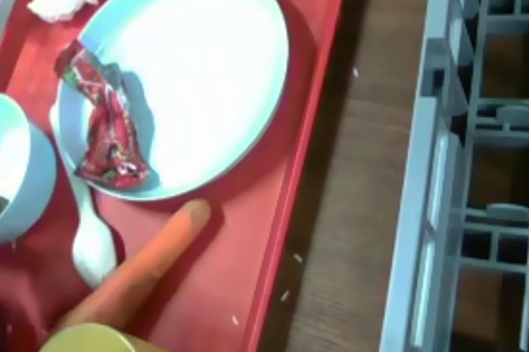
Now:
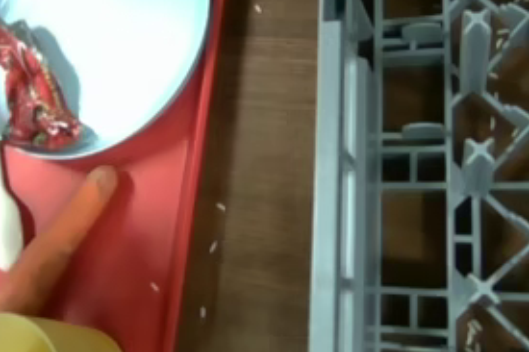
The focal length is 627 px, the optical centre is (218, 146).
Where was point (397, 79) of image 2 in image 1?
[487, 158]
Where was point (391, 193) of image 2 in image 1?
[469, 269]
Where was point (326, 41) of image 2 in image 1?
[420, 114]
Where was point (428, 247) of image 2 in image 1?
[501, 328]
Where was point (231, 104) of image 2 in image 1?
[320, 161]
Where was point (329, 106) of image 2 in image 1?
[418, 179]
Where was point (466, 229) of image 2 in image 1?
out of view
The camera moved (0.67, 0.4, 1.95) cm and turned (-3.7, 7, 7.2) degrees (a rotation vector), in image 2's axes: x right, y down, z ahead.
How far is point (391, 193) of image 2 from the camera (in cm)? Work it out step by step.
In image 1: (469, 269)
Lens distortion: small
Corrected for the turn = (469, 269) rotated by (3.7, -7, -7.2) degrees = (392, 197)
Parallax in y = 197 − 193 = 4 px, too small to triangulate
Depth by eye ≈ 32.6 cm
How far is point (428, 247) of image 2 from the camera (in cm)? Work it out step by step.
In image 1: (501, 328)
Lens distortion: small
Corrected for the turn = (501, 328) rotated by (3.7, -7, -7.2) degrees = (427, 248)
Parallax in x = 427 − 428 = -1 px, too small to triangulate
Depth by eye ≈ 31.5 cm
